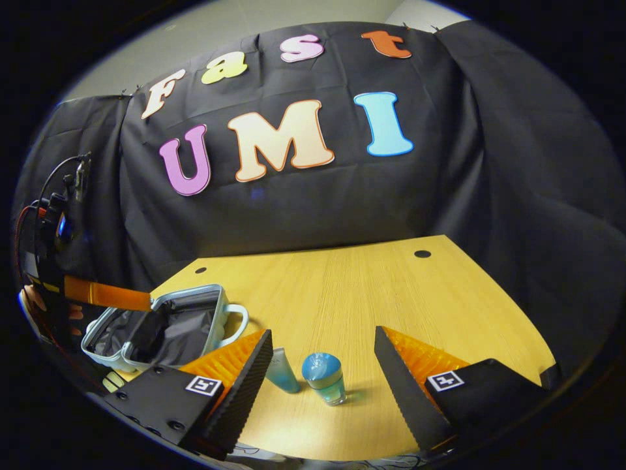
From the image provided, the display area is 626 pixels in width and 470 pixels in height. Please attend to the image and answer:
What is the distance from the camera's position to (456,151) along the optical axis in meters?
0.639

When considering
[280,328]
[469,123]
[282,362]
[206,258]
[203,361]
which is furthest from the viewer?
[206,258]

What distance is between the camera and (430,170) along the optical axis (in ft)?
2.197

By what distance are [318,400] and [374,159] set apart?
2.544 ft

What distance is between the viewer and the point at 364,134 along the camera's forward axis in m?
0.662

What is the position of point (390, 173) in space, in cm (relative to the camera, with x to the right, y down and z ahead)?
(27.7, -25.3, 69.0)

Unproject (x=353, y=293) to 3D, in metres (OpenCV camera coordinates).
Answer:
(0.103, 0.168, 0.509)

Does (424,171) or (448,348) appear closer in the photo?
(448,348)

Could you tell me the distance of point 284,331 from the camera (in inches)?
16.17

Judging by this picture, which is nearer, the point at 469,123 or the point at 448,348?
the point at 448,348

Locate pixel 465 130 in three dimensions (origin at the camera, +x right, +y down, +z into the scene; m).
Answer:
(0.625, -0.502, 0.603)

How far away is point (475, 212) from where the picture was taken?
0.706 meters

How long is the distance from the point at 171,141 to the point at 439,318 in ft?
4.048

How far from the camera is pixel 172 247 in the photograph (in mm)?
933

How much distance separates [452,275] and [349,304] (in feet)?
0.980

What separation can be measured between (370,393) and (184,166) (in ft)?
3.510

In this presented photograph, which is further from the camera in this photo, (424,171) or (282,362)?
(424,171)

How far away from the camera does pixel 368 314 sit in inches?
16.39

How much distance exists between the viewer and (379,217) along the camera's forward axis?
75.1cm

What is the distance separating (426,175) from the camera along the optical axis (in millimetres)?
678

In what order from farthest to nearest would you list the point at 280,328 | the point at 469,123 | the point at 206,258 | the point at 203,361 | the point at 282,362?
the point at 206,258, the point at 469,123, the point at 280,328, the point at 282,362, the point at 203,361

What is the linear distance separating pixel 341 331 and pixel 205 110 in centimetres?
104.3

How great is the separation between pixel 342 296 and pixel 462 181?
716 millimetres
